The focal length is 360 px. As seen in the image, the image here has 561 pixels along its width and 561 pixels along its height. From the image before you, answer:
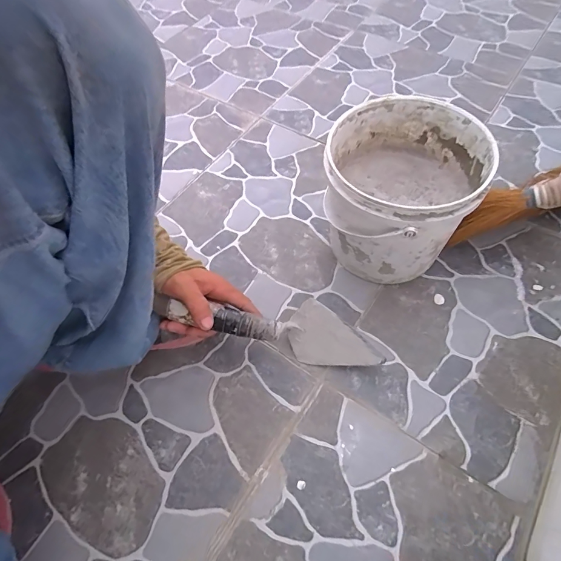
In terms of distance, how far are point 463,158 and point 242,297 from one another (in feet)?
1.17

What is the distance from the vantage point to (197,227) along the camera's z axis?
64.2 centimetres

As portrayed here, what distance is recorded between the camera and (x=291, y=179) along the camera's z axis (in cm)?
69.5

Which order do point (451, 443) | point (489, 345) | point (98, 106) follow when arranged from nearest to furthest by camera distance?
point (98, 106) → point (451, 443) → point (489, 345)

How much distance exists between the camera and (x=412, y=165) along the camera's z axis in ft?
1.81

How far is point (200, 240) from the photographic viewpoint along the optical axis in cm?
62.7

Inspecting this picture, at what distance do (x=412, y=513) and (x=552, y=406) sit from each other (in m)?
0.22

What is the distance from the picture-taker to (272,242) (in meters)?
0.62

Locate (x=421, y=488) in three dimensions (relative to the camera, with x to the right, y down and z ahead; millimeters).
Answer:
(162, 239, 419)

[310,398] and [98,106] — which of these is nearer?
[98,106]

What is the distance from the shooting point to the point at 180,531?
16.27 inches

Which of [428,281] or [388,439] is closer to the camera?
[388,439]

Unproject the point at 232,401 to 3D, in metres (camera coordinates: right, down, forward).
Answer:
(-0.064, 0.161, 0.482)

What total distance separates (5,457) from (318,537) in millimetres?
402

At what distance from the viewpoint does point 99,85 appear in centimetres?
18.2

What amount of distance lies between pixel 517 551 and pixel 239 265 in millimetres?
492

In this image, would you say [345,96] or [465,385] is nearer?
[465,385]

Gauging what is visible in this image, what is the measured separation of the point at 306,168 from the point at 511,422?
1.721 ft

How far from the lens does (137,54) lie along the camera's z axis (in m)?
0.20

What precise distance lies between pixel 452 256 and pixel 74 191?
0.54 meters

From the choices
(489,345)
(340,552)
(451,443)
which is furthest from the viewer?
(489,345)

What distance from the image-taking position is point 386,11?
975 mm

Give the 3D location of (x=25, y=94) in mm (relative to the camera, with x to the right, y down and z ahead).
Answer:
(-113, -83, 162)
